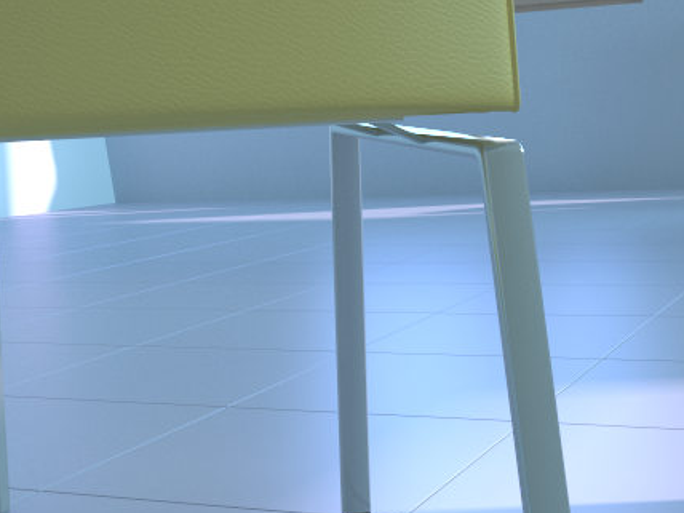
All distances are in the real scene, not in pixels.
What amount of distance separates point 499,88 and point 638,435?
774 mm

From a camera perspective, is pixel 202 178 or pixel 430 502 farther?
pixel 202 178

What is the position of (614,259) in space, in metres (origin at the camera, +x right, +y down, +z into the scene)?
(0.58, 0.00, 3.09)

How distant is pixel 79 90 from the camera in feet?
2.27

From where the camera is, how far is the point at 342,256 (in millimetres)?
1152

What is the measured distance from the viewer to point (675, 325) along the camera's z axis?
7.09 feet

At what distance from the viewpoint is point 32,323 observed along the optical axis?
8.09 feet

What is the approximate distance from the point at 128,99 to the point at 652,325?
1586 millimetres

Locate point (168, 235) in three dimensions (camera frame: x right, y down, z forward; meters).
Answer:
(-0.53, -0.06, 4.33)

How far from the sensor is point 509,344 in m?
0.76

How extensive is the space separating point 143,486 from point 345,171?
383mm

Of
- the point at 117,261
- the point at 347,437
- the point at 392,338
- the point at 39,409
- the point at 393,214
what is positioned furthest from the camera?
the point at 393,214

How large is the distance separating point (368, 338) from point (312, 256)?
1.32 metres

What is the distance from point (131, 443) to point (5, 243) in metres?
2.93

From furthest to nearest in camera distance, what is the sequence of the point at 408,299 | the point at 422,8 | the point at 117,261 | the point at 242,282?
the point at 117,261
the point at 242,282
the point at 408,299
the point at 422,8

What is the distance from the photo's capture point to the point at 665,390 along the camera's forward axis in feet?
5.51

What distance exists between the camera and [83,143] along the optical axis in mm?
6234

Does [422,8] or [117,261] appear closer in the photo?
[422,8]

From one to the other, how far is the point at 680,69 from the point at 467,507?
446 centimetres

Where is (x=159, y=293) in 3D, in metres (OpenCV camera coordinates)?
(-0.37, 0.07, 2.84)

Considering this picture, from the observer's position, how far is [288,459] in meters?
1.41

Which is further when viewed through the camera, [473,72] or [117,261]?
[117,261]

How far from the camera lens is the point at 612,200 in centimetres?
499
